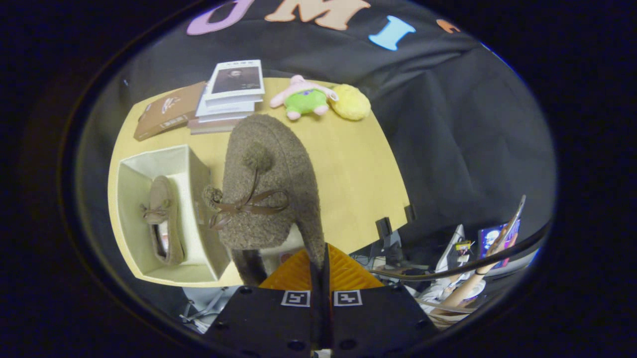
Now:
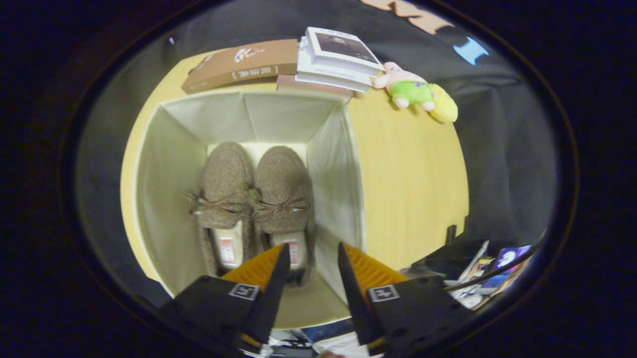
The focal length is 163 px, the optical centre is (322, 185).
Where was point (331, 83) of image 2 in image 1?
[223, 118]
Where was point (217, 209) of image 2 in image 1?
[154, 213]
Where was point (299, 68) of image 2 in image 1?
[197, 114]
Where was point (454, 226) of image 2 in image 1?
[385, 219]
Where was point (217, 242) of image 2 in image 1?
[160, 236]
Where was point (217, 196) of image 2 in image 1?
[154, 207]
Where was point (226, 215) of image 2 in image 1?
[158, 216]
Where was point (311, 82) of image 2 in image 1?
[210, 121]
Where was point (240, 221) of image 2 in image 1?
[165, 220]
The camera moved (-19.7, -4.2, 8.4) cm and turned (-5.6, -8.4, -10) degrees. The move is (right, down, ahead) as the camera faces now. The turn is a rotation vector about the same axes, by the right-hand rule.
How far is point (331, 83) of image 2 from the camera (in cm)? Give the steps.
Same point in image 1: (223, 118)
Lens distortion: too large to triangulate
Estimated depth ~ 28.3 cm
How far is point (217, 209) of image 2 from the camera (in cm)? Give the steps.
Same point in image 1: (154, 213)
Lens distortion: too large to triangulate
Estimated depth ~ 15.3 cm
